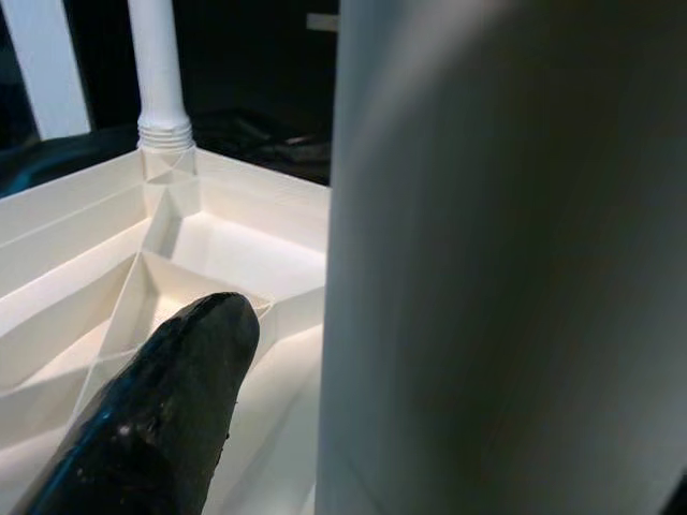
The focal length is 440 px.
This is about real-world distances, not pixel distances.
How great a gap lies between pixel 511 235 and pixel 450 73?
0.67 inches

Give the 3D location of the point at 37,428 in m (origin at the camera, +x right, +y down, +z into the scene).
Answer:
(-0.149, 0.084, 0.205)

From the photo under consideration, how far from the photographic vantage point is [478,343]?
0.148 ft

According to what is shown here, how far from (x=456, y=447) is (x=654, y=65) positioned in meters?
0.04

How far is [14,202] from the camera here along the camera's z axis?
1.017 ft

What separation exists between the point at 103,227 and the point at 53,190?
4.5 centimetres

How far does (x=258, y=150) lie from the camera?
589 millimetres

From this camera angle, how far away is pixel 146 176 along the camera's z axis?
38.8 centimetres

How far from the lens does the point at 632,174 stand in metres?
0.04

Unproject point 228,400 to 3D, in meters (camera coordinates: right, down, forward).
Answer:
(-0.022, 0.027, 0.079)

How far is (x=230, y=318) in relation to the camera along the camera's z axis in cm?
9.0

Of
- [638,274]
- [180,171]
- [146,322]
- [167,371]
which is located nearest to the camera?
[638,274]

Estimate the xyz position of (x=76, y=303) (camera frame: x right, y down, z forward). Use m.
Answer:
(-0.171, 0.032, 0.271)

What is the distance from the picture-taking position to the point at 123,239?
14.04 inches

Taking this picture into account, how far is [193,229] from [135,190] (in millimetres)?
65

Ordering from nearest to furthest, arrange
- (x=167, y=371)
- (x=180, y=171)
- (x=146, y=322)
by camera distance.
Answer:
(x=167, y=371) → (x=146, y=322) → (x=180, y=171)

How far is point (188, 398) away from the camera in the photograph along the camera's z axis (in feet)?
0.22

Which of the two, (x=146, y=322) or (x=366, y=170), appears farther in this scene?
(x=146, y=322)

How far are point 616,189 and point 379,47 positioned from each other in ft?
0.09

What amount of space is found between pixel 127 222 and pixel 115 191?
0.097ft

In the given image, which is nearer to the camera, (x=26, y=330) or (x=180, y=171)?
(x=26, y=330)

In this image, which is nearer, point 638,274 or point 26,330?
point 638,274

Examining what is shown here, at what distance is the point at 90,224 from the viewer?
34.9 cm
